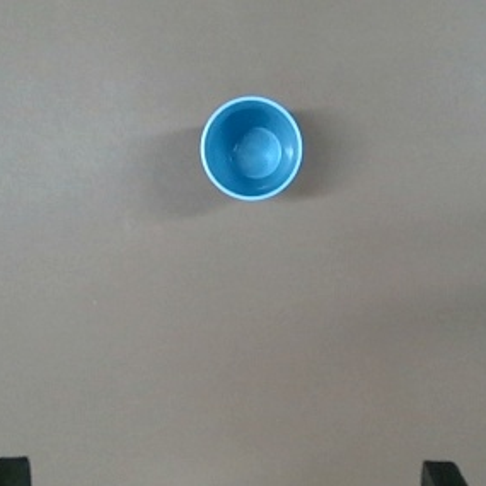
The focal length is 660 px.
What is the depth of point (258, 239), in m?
0.615
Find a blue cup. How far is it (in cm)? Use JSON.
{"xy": [253, 145], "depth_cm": 56.8}
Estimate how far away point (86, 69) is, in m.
0.595
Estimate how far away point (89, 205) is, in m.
0.609
